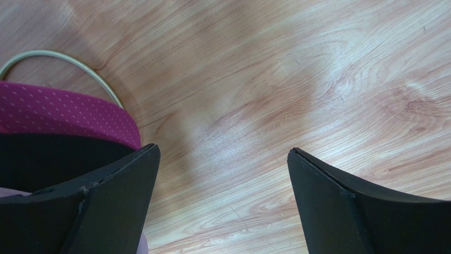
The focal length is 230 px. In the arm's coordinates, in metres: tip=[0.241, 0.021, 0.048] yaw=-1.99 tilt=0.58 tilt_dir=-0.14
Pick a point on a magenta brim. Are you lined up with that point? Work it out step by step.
Magenta brim: at (63, 116)
Spot straight below the gripper: (230, 132)
Gap right in the picture ≈ -0.085 m
Gap up in the picture ≈ 0.029 m
Picture right, in the arm's axes = (cos(yaw), sin(yaw)) = (cos(-1.99), sin(-1.99)) = (-0.407, -0.913)
Picture up, in the arm's axes = (-sin(yaw), cos(yaw)) = (0.913, -0.407)
Move = gap right · picture right + gap up · picture up = -0.085 · (-0.407, -0.913) + 0.029 · (0.913, -0.407) = (0.061, 0.066) m
New position = tip + move = (0.241, 0.021) + (0.061, 0.066) = (0.302, 0.087) m
Length of the move = √(0.061² + 0.066²) = 0.090 m
Lined up (within 0.02 m)? 0.090 ≥ 0.02, so no
